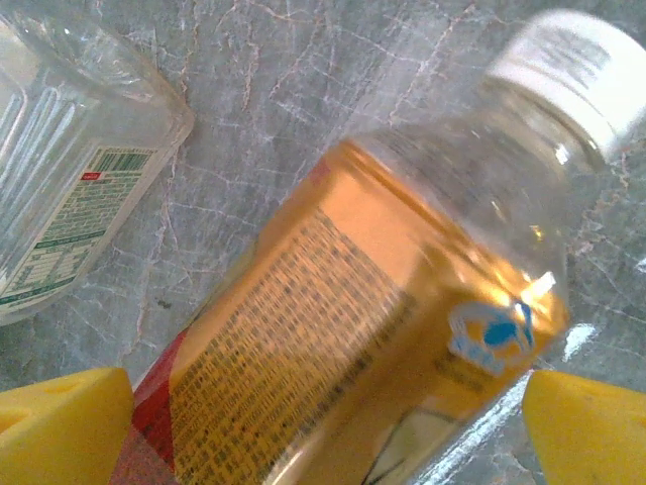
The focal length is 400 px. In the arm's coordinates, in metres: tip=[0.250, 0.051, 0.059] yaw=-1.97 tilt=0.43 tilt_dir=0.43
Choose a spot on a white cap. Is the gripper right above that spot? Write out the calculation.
White cap: pixel (575, 61)
Spot straight below the gripper: (328, 387)
Offset right in the picture ≈ 0.055 m
Offset up in the picture ≈ 0.080 m
Picture right, in the arm's axes = (cos(yaw), sin(yaw)) = (cos(-1.97), sin(-1.97)) = (-0.389, -0.921)
Picture up, in the arm's axes = (-sin(yaw), cos(yaw)) = (0.921, -0.389)
Move = offset right × picture right + offset up × picture up = 0.055 × (-0.389, -0.921) + 0.080 × (0.921, -0.389) = (0.052, -0.082) m
Goal = tip + move = (0.250, 0.051) + (0.052, -0.082) = (0.302, -0.031) m
Distance to move = √(0.052² + (-0.082)²) = 0.097 m
Lined up (within 0.02 m)? 0.097 ≥ 0.02, so no
